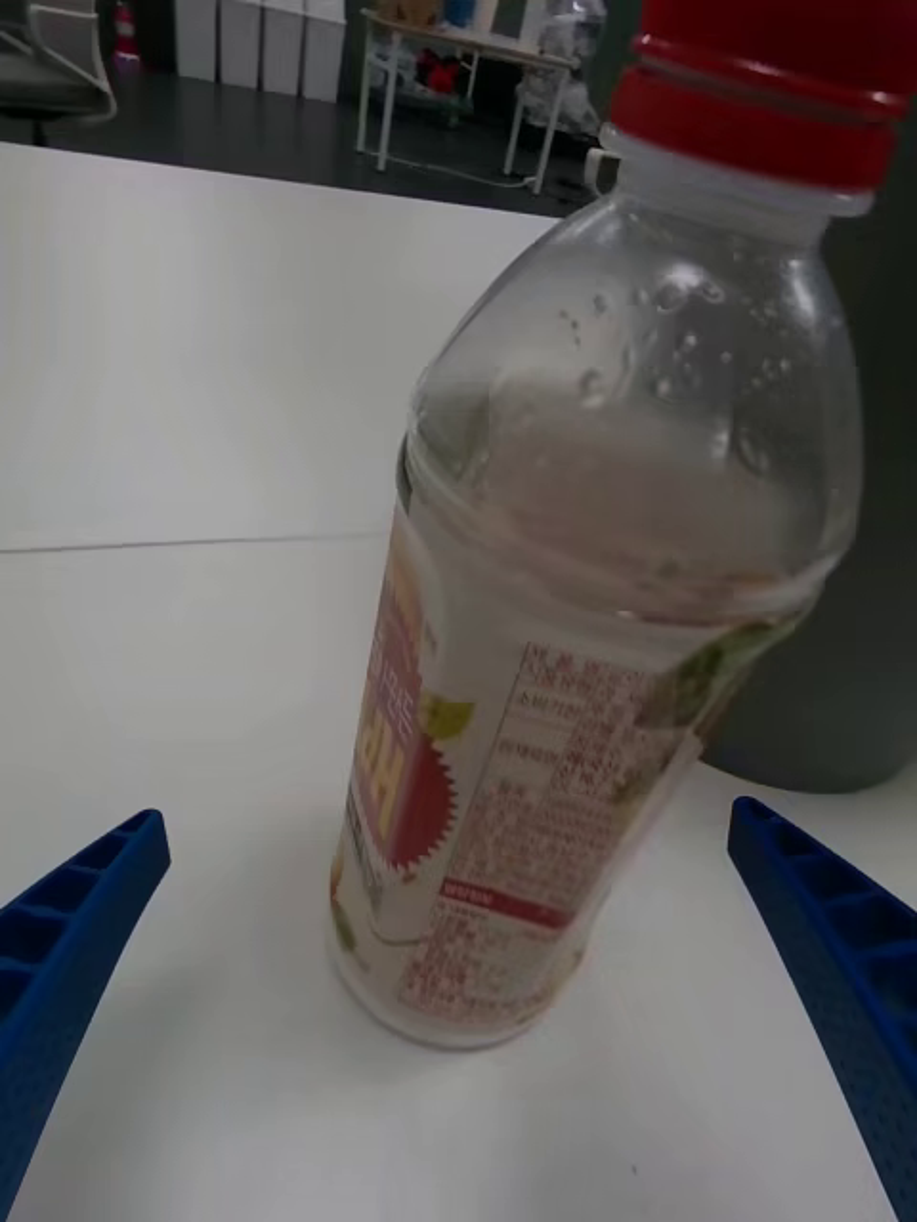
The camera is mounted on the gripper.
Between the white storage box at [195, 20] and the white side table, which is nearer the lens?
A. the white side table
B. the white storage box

A.

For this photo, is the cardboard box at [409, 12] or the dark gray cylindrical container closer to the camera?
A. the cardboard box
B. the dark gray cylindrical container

B.

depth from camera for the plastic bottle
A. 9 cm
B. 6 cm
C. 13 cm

A.

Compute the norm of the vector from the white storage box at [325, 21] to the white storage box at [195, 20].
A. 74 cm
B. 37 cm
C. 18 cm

A.

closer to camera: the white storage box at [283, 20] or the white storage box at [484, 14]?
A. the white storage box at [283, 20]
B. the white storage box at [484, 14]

B.

